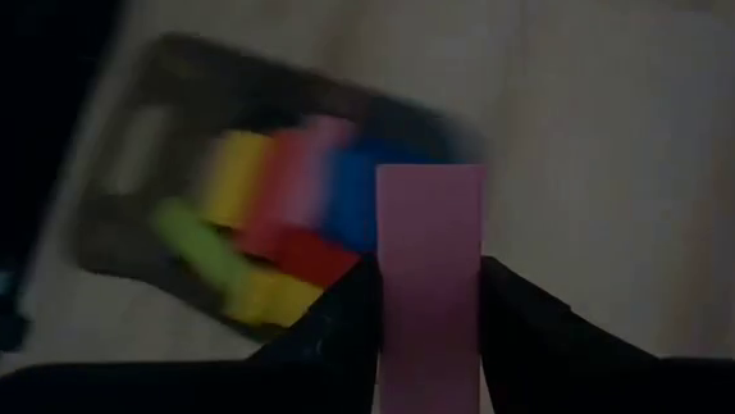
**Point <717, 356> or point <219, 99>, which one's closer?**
Point <717, 356>

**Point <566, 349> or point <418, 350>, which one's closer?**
Point <566, 349>

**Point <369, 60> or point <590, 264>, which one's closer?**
Point <590, 264>

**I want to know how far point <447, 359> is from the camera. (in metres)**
0.087 meters

